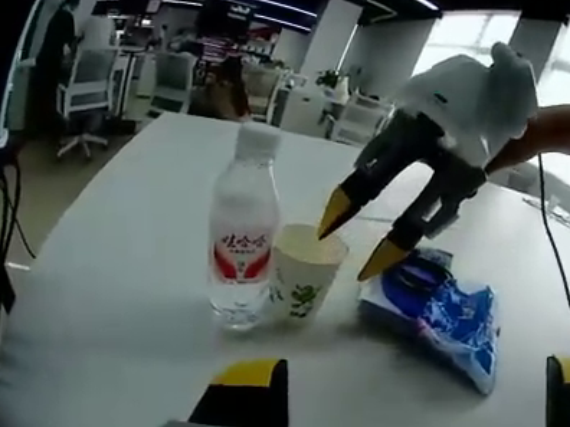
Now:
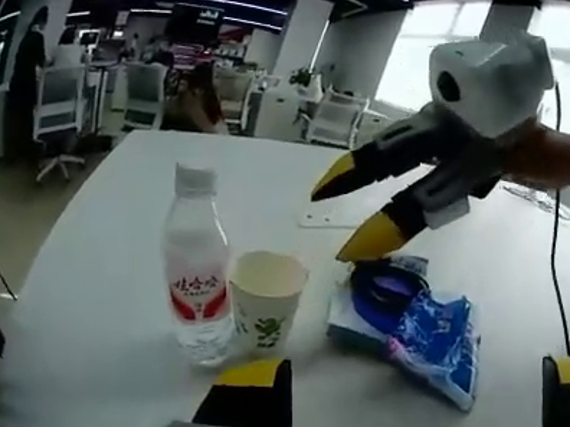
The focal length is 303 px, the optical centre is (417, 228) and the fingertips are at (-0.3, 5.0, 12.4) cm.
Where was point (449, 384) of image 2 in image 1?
[473, 363]
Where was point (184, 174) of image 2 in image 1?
[249, 135]
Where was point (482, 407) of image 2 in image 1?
[501, 394]
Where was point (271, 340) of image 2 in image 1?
[304, 309]
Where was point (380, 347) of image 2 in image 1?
[409, 325]
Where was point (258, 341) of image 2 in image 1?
[291, 309]
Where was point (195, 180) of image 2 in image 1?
[259, 141]
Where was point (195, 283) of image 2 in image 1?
[242, 241]
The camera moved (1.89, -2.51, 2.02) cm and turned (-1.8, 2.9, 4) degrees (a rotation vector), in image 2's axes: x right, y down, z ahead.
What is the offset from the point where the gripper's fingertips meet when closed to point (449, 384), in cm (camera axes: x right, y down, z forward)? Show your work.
Match in image 1: (473, 363)
Lens distortion: too large to triangulate
Depth ~ 25.2 cm
Right of the camera ~ 3.0 cm
Down from the camera ~ 14.4 cm
Offset = (right, down, depth) - fingertips = (3.0, 14.4, 25.2) - (-0.3, 5.0, 12.4) = (3.3, 9.4, 12.8) cm
Between the fingers? no
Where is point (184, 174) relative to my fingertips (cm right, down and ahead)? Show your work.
Match in image 1: (249, 135)
Lens distortion: significant, but it mostly cancels in the depth
Without the rotation = (249, 135) rotated by (1.8, -2.9, -4) degrees = (220, 134)
Disparity in y = 134 - 174 = -40 px
Pixels from centre = 134 - 228 = -94 px
Depth = (focal length * move down - pixels from centre * move ahead) / disparity = (303 * (-2.51) - (-94) * 2.02) / (-40) = (-760.53 - (-189.88)) / (-40) = -570.65 / (-40) = 14.3 cm
Right of the camera ~ -14.2 cm
Down from the camera ~ -3.3 cm
Offset = (right, down, depth) - fingertips = (-14.2, -3.3, 14.3) - (-0.3, 5.0, 12.4) = (-13.9, -8.3, 1.9) cm
Between the fingers? no
